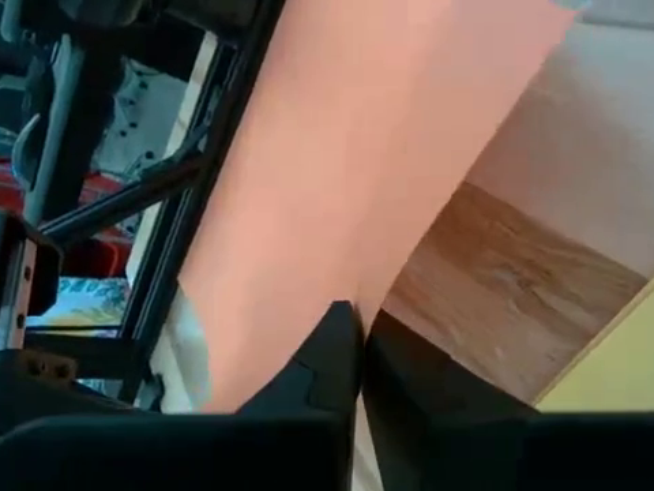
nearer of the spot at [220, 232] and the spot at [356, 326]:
the spot at [356, 326]
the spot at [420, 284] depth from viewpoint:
206 mm
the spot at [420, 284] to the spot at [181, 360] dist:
281 mm
